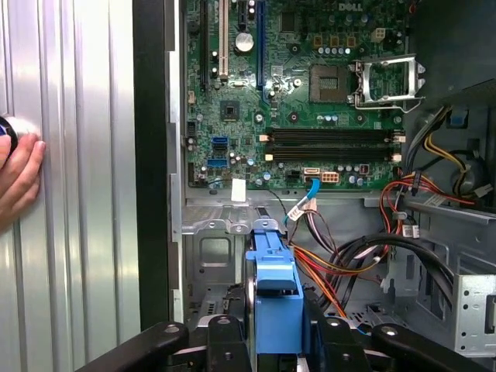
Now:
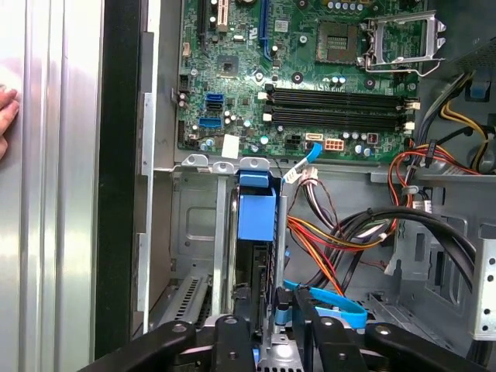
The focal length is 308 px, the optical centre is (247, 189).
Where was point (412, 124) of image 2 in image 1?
[399, 156]
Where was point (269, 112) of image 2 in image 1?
[270, 153]
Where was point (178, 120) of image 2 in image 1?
[187, 162]
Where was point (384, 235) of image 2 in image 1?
[378, 258]
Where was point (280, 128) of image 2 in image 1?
[280, 165]
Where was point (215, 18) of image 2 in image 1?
[216, 69]
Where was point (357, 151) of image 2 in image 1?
[351, 181]
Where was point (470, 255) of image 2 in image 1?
[451, 280]
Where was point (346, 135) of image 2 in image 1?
[340, 168]
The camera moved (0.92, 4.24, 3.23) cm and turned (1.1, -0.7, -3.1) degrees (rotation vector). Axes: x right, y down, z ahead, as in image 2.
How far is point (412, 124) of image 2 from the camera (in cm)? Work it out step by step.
Same point in image 1: (399, 156)
Lens distortion: small
Without the rotation = (399, 156) rotated by (-1.1, 0.7, 3.1) degrees = (405, 170)
Shift in y = 170 - 124 = 46 px
Pixels from centre = 170 - 189 = -19 px
Depth = (focal length · move down - pixels from centre · move ahead) / shift = (308 · 4.24 - (-19) · 3.23) / 46 = (1305.92 - (-61.37)) / 46 = 1367.29 / 46 = 29.7 cm
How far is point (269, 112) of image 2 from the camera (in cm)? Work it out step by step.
Same point in image 1: (270, 153)
Lens distortion: small
Without the rotation = (270, 153) rotated by (-1.1, 0.7, 3.1) degrees = (275, 160)
Shift in y = 160 - 112 = 48 px
Pixels from centre = 160 - 189 = -29 px
Depth = (focal length · move down - pixels from centre · move ahead) / shift = (308 · 4.24 - (-29) · 3.23) / 48 = (1305.92 - (-93.67)) / 48 = 1399.59 / 48 = 29.2 cm
